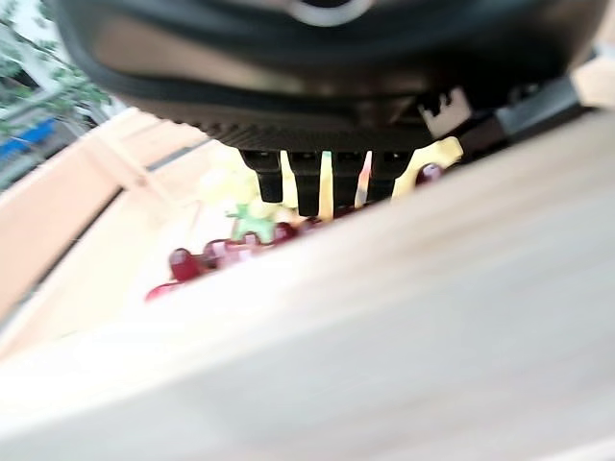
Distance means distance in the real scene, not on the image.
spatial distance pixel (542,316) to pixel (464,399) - 1 in
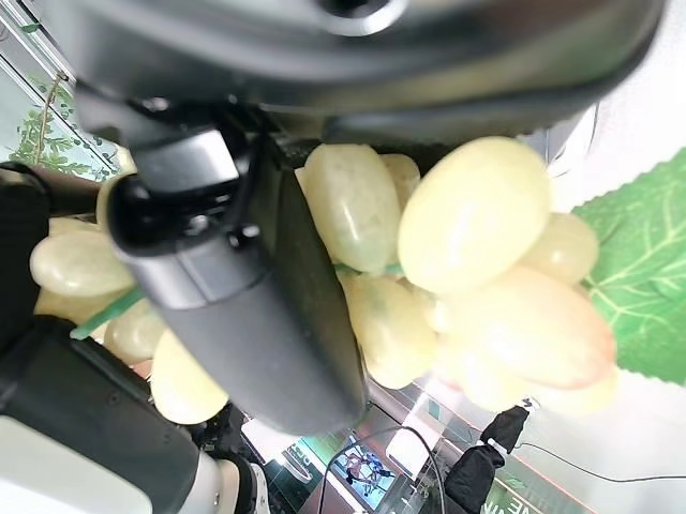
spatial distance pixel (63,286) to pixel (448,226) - 4 in
